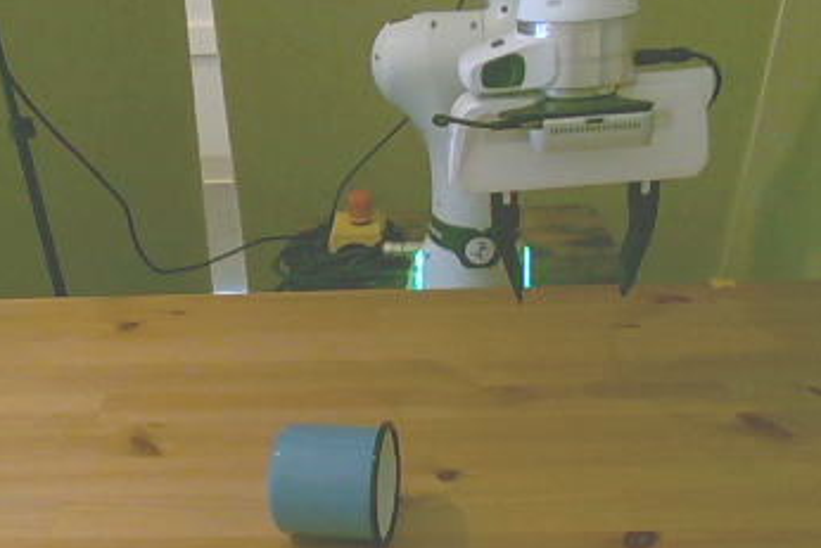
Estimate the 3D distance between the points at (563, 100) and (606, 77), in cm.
3.5
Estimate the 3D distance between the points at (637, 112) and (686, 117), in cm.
3.7
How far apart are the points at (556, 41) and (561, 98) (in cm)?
4.4
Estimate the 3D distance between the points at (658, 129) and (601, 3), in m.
0.11
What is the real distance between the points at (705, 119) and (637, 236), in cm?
10.1
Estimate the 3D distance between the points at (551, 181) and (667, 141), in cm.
9.0
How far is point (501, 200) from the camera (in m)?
0.74
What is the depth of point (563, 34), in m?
0.65
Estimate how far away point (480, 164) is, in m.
0.72
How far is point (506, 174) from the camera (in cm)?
71.9
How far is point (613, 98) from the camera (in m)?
0.69
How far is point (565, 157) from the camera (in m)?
0.71
